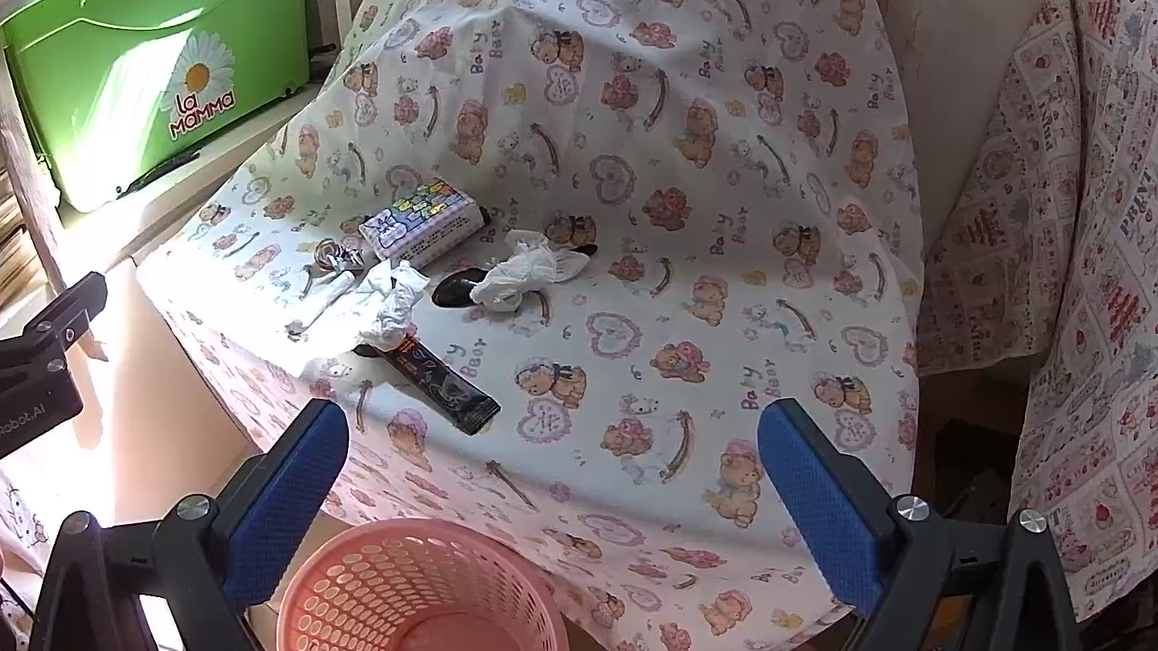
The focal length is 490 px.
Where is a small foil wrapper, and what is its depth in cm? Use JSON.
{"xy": [332, 254], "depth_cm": 32.8}
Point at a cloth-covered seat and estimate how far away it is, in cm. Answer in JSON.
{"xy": [636, 280], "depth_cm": 32.6}
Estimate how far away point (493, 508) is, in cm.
25.7
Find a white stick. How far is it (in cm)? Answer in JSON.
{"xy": [323, 297], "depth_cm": 30.9}
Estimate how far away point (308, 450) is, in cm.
8.7
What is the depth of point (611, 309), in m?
0.303
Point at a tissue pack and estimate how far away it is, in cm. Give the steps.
Location: (423, 223)
Endpoints: (376, 254), (469, 196)
Size in the image = √((469 − 376)² + (254 − 196)²) = 110 px
Actual size ≈ 7.4 cm
Depth = focal length × actual size / size in the image = 490 × 7.4 / 110 = 33.0 cm
